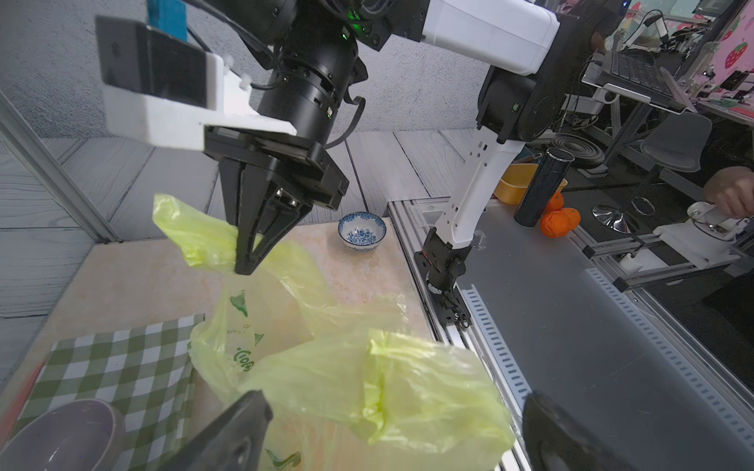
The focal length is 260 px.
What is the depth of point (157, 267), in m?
0.57
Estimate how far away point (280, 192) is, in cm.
19.9
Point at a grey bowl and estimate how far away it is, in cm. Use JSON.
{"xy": [77, 432], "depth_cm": 34.6}
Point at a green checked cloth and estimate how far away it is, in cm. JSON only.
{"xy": [132, 368], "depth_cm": 42.5}
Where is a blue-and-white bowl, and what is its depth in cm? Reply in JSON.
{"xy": [362, 229], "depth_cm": 68.1}
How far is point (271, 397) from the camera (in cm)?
17.1
